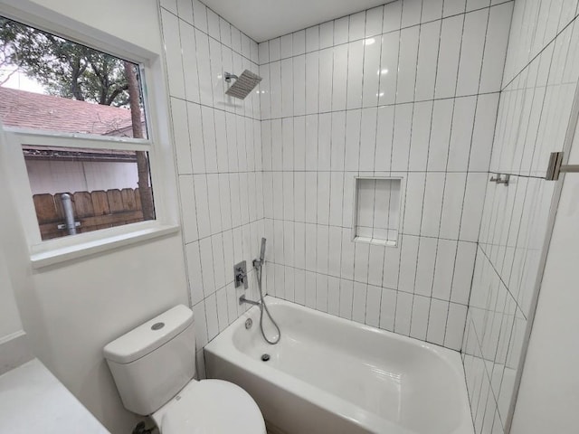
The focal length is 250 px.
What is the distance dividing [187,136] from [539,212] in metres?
1.53

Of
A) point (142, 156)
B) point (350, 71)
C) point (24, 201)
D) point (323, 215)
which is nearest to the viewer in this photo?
point (24, 201)

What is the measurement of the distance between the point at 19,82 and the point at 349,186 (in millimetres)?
1682

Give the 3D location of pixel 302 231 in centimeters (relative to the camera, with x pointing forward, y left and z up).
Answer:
(200, -11, -11)

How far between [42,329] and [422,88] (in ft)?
7.00

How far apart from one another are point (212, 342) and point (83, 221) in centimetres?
109

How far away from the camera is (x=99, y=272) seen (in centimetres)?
109

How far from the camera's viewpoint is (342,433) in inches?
47.5

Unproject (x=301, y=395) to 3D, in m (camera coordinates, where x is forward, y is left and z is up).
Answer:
(1.29, -0.06, -0.94)

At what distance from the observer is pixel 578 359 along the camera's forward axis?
0.47m

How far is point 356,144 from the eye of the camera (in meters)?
1.66

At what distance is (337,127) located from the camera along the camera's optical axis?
5.58 feet

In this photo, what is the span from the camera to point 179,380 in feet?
4.25

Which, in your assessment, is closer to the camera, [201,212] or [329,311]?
[201,212]

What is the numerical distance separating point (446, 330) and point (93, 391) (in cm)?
198

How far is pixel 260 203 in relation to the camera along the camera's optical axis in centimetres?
208

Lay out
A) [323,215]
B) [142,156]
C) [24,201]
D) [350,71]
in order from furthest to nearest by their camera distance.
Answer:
1. [323,215]
2. [350,71]
3. [142,156]
4. [24,201]

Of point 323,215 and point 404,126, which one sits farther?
point 323,215

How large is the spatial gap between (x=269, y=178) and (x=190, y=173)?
0.73 metres

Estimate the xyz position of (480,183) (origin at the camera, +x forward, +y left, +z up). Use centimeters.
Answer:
(139, -108, 19)

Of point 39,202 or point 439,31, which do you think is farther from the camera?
point 439,31

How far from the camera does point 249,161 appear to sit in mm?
1900

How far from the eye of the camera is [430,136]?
4.78 feet
